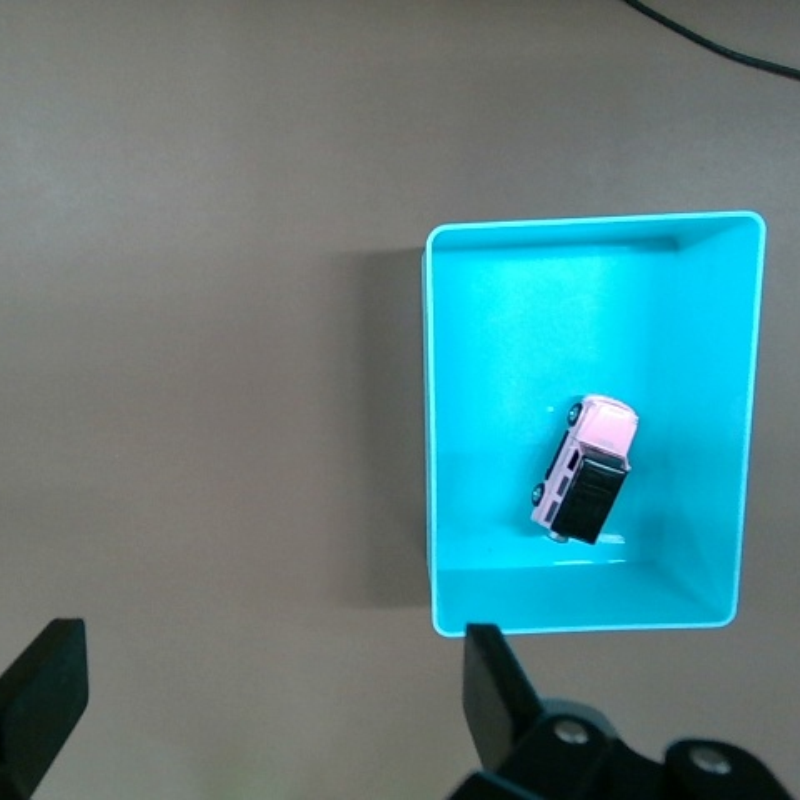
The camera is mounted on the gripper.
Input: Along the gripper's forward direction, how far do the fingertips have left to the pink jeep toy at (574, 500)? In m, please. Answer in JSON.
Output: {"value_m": 0.372}
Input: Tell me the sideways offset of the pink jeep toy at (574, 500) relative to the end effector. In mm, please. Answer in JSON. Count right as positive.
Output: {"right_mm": 226}
